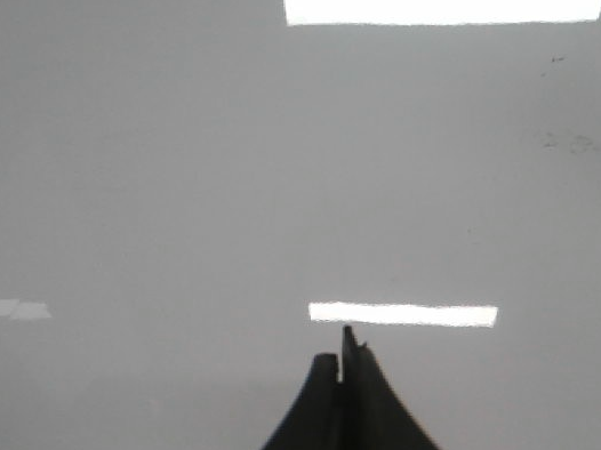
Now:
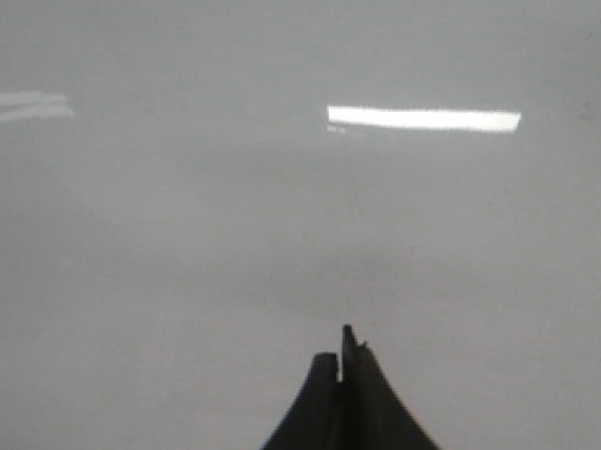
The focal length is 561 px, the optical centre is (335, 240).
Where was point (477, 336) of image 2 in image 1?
[471, 377]
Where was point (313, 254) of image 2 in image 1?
[289, 289]
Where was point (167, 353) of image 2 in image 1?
[119, 413]
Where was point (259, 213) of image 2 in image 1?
[234, 247]
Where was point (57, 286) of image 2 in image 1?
[6, 336]
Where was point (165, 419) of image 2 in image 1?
out of view
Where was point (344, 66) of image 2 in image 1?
[320, 108]
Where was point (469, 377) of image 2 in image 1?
[467, 429]
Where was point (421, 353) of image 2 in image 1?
[410, 401]
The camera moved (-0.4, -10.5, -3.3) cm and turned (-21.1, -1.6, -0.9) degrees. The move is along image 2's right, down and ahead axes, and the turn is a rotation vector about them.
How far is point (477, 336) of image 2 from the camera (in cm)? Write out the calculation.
Match in image 1: (471, 377)
Lens distortion: small
With the camera's turn undone = (471, 377) rotated by (21.1, 1.6, 0.9) degrees = (484, 170)
Shift in y = 170 - 336 = -166 px
Pixels from centre = 170 - 240 = -70 px
Depth = (focal length * move down - pixels from centre * move ahead) / shift = (561 * (-10.5) - (-70) * (-3.3)) / (-166) = (-5890.5 - 231) / (-166) = -6121.5 / (-166) = 36.9 cm
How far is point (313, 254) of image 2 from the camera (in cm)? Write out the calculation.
Match in image 1: (289, 289)
Lens distortion: small
With the camera's turn undone = (289, 289) rotated by (21.1, 1.6, 0.9) degrees = (304, 77)
Shift in y = 77 - 254 = -177 px
Pixels from centre = 77 - 240 = -163 px
Depth = (focal length * move down - pixels from centre * move ahead) / shift = (561 * (-10.5) - (-163) * (-3.3)) / (-177) = (-5890.5 - 537.9) / (-177) = -6428.4 / (-177) = 36.3 cm
